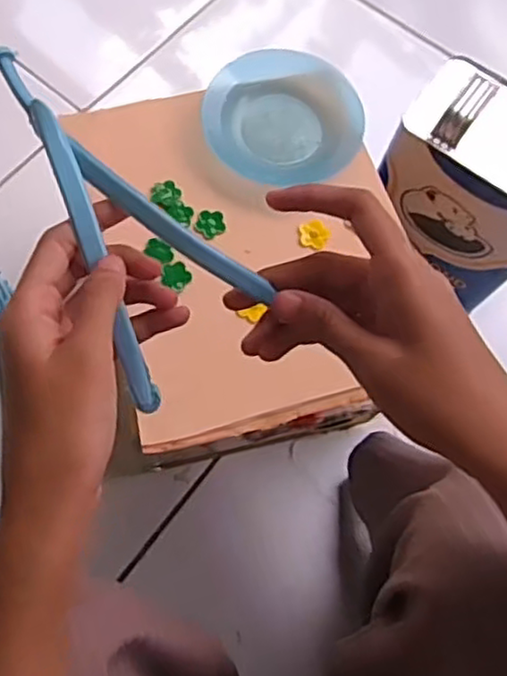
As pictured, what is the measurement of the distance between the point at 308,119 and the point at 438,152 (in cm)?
12.1

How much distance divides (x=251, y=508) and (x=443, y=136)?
0.40m

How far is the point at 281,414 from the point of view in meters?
0.49

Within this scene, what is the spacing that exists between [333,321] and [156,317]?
0.260 feet

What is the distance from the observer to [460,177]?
1.919 feet

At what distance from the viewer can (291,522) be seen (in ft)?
2.31

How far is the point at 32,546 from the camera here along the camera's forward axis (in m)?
0.26

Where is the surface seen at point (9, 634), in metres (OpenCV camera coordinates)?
(-0.087, 0.103, 0.259)

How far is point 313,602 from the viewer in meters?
0.68

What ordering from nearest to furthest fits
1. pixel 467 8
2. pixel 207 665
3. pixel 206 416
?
pixel 207 665
pixel 206 416
pixel 467 8

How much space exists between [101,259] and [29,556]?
0.386 ft

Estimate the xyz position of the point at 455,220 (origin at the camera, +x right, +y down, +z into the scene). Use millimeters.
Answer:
(185, -111, 636)

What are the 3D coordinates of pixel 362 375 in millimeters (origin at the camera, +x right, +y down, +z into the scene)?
(42, 13, 278)

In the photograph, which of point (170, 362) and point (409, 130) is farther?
point (409, 130)

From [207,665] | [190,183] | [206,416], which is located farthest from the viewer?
[190,183]

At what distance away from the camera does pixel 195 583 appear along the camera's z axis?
2.228 feet

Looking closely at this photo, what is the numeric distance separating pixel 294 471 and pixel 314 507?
1.47 inches

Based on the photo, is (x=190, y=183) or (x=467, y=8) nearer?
(x=190, y=183)

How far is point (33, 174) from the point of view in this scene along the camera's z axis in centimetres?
74.3

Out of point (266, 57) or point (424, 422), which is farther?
point (266, 57)

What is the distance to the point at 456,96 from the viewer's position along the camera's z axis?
573 millimetres

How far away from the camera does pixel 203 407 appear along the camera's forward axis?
18.97 inches

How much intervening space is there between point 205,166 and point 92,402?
1.028 feet
